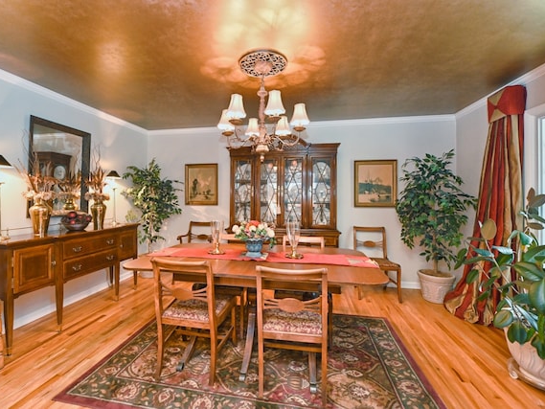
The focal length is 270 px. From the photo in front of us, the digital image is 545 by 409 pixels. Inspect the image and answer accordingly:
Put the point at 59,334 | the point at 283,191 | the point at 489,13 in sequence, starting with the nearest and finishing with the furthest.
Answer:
1. the point at 489,13
2. the point at 59,334
3. the point at 283,191

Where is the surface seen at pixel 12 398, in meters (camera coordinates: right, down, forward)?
(-1.68, 1.25, 1.68)

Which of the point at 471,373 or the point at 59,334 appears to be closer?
the point at 471,373

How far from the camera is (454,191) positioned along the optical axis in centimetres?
372

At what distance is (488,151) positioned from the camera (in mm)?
2992

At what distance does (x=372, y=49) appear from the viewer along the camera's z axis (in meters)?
2.16

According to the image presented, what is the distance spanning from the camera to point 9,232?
2557 millimetres

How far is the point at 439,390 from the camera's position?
74.2 inches

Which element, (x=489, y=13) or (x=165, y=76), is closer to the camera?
(x=489, y=13)

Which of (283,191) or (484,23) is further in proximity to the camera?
(283,191)

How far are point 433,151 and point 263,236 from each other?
3.10 m

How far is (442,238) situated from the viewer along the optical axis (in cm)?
327

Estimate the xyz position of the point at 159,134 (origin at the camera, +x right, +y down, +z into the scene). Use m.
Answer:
(-1.98, -1.22, 4.61)

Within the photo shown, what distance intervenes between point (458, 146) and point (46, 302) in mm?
5501

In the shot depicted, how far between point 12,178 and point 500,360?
4691 millimetres

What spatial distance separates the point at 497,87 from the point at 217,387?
3912 millimetres

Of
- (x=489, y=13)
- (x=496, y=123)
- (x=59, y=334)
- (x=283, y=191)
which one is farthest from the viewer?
(x=283, y=191)

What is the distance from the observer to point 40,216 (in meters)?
2.45

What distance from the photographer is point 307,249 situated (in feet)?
8.74

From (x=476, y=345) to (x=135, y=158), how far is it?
4.92 m

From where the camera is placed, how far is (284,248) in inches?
101

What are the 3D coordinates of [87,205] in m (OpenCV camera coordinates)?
(-2.44, 0.01, 3.46)

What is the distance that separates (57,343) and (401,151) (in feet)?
15.2
